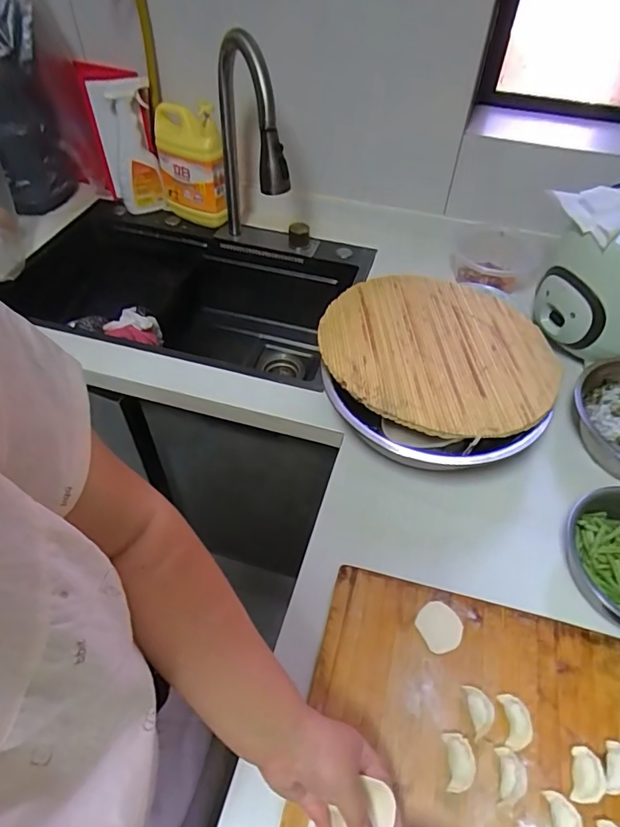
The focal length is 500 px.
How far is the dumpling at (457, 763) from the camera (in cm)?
46.5
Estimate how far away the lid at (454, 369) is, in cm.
74.2
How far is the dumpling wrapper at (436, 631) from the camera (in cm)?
55.5
